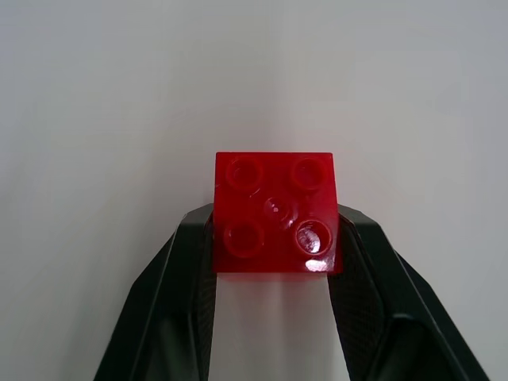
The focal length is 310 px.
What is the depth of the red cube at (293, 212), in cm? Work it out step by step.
Actual span ≈ 3.1 cm
Edges: (213, 212), (337, 212)
Apparent span = 337 − 213 = 124 px
Depth = focal length × actual span / apparent span = 310 × 3.1 / 124 = 7.8 cm
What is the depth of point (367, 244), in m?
0.068
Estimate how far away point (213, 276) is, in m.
0.080
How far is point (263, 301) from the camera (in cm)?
10.0
